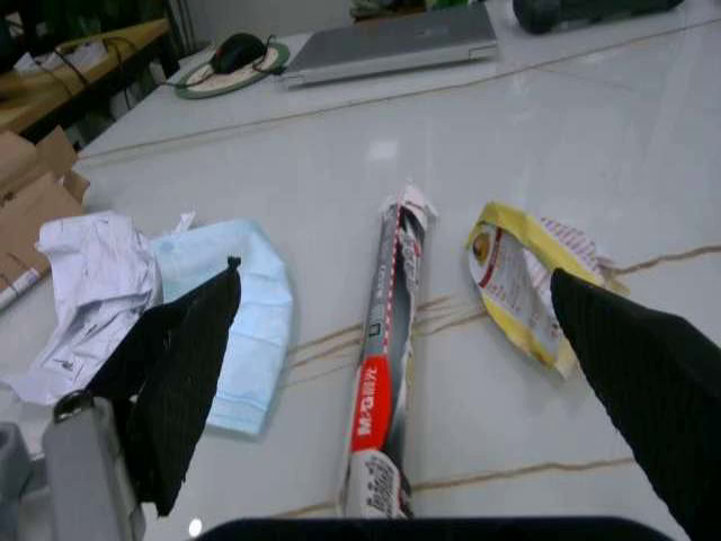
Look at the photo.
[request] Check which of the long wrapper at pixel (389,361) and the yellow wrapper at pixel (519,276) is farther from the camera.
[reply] yellow wrapper
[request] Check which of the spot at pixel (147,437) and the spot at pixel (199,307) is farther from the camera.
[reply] spot at pixel (199,307)
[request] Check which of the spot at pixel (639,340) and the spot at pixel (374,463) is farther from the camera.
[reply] spot at pixel (374,463)
